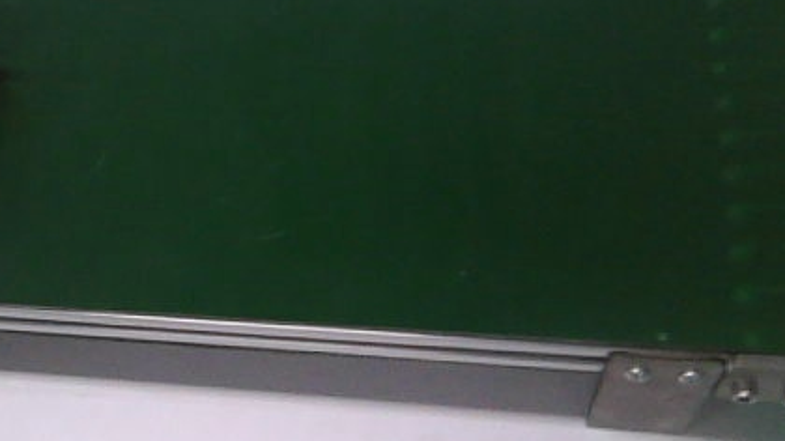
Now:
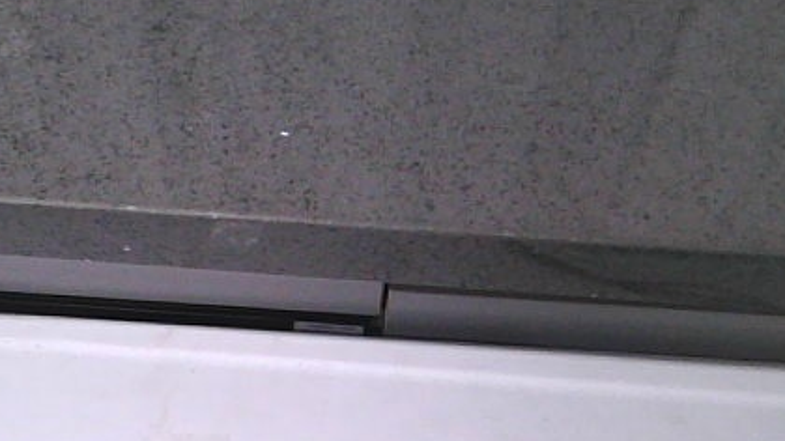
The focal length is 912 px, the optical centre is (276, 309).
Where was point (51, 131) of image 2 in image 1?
out of view
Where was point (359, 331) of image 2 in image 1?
out of view
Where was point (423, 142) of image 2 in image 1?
out of view
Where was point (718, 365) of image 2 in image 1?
out of view
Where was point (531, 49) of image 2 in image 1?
out of view
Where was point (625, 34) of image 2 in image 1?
out of view
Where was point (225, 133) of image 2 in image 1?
out of view
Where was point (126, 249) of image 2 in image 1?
out of view
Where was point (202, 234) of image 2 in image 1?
out of view
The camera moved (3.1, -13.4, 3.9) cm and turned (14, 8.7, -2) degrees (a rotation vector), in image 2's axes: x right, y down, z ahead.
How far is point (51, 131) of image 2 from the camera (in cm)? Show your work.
Match in image 1: out of view, so can't triangulate
Depth by eye ≈ 45.6 cm
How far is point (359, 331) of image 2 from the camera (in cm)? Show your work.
Match in image 1: out of view, so can't triangulate
Depth by eye ≈ 48.8 cm
